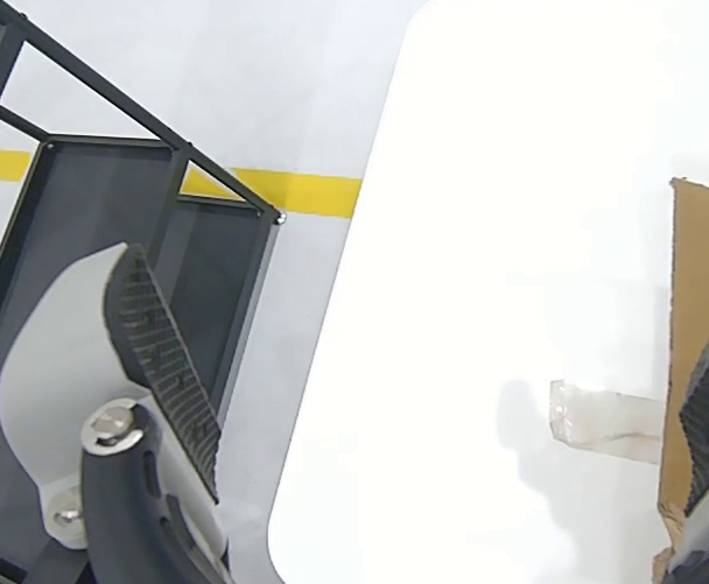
Q: From the camera, how far is the spot at pixel x=528, y=250? Use a full sentence.
A: The range from the camera to the spot at pixel x=528, y=250 is 47.0 cm.
Q: How far apart are the spot at pixel x=415, y=548 and the spot at pixel x=528, y=250 in real space, point to point? Use a full sentence.
A: The spot at pixel x=528, y=250 lies at a distance from the spot at pixel x=415, y=548 of about 26.1 cm.
Q: I'm trying to tell which is farther from the camera, the spot at pixel x=415, y=548 or the spot at pixel x=106, y=112. Use a full sentence.
A: Given the spot at pixel x=415, y=548 and the spot at pixel x=106, y=112, the farther one from the lens is the spot at pixel x=106, y=112.
Q: Looking at this photo, what's the depth of the spot at pixel x=555, y=72? Use a full sentence.
A: The spot at pixel x=555, y=72 lies at roughly 50.2 cm from the camera.
Q: Is the spot at pixel x=535, y=336 further away from the camera than the spot at pixel x=288, y=34?
A: no
